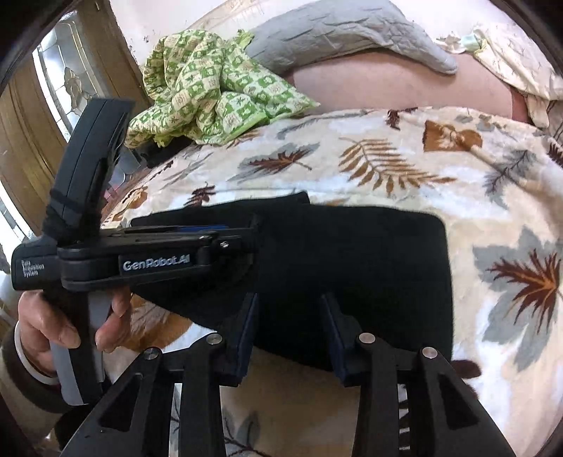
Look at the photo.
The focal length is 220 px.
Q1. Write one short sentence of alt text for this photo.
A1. A hand-held gripper reaches towards a dark garment on a leaf-patterned cover.

Q2. Say the depth of point (268, 231). Roughly is fine.
A2. Point (268, 231) lies at roughly 18 centimetres from the camera.

Q3. Please report the distance between the lens and point (173, 313). Roughly is fine.
A3. Point (173, 313) has a depth from the camera of 19 centimetres.

Q4. How far away does the green checked cloth at pixel (211, 91) sit from the point where this was shot? Roughly is fine.
A4. The green checked cloth at pixel (211, 91) sits 44 centimetres from the camera.

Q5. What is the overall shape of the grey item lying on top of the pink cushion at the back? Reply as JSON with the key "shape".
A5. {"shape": "long and rounded"}

Q6. I need the actual distance from point (338, 147) to point (453, 272), not the on-screen one. Roughly is fine.
A6. The Euclidean distance from point (338, 147) to point (453, 272) measures 26 centimetres.

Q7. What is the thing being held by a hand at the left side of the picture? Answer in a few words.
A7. A black hand-held gripper

